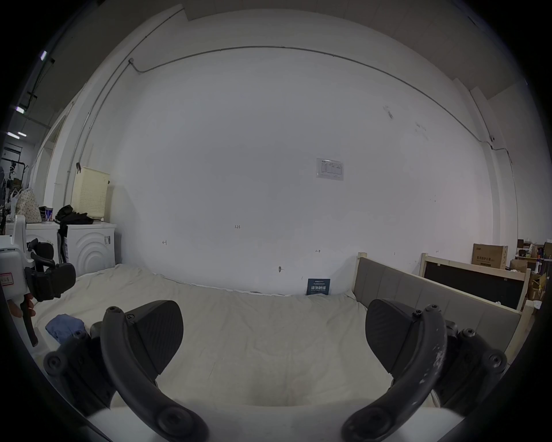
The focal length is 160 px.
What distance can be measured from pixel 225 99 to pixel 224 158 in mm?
638

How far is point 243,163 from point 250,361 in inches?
47.98

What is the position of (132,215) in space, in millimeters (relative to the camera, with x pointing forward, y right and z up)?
(1172, -1381, 62)

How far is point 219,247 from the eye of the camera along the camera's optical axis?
1.173 metres

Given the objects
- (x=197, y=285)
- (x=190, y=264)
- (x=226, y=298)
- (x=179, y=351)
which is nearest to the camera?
(x=179, y=351)

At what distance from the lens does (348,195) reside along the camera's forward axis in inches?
47.37

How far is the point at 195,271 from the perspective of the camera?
45.75 inches

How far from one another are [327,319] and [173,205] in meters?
1.372

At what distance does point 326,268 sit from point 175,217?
1272 mm

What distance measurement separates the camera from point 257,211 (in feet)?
3.895

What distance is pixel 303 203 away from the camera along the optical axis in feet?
3.925

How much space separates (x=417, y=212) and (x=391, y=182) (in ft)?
1.423

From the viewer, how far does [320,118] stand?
1.211m

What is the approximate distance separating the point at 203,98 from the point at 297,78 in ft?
3.109

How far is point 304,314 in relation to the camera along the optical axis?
0.809 meters

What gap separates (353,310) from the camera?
2.685ft

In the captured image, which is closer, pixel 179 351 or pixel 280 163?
pixel 179 351

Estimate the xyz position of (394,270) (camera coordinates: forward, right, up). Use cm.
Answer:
(68.9, 62.0, -25.9)

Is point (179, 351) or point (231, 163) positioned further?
point (231, 163)

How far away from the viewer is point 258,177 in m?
1.193

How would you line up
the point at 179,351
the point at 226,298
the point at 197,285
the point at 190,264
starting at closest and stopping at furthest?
the point at 179,351 → the point at 226,298 → the point at 197,285 → the point at 190,264

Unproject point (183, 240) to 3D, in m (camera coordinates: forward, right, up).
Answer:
(1.171, -0.745, -0.151)

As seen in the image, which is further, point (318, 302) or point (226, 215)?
point (226, 215)
